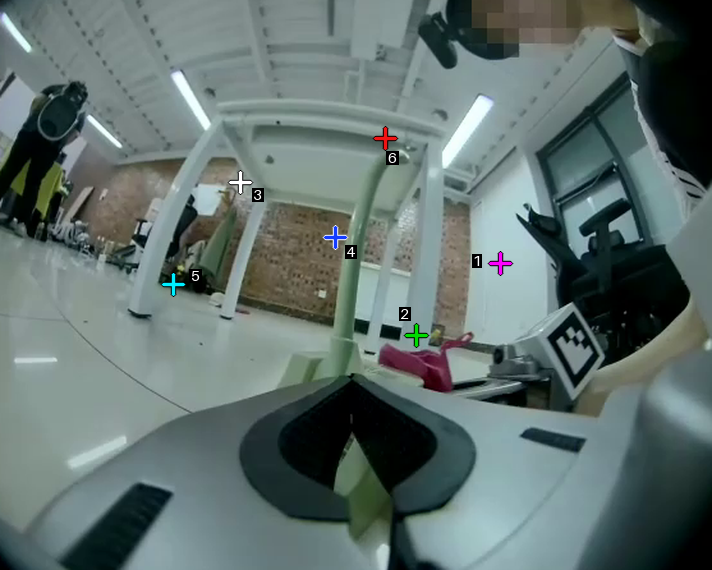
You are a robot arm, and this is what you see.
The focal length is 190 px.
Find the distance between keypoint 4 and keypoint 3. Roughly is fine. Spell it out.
one hundred ninety-three centimetres
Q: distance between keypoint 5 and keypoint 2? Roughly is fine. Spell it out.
two hundred eighty-nine centimetres
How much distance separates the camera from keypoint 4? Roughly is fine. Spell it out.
two hundred sixty-nine centimetres
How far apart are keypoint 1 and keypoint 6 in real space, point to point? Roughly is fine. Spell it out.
two hundred forty-seven centimetres
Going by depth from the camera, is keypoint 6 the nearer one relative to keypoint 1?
yes
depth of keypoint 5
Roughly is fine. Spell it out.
one hundred ninety centimetres
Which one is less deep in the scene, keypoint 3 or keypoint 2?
keypoint 2
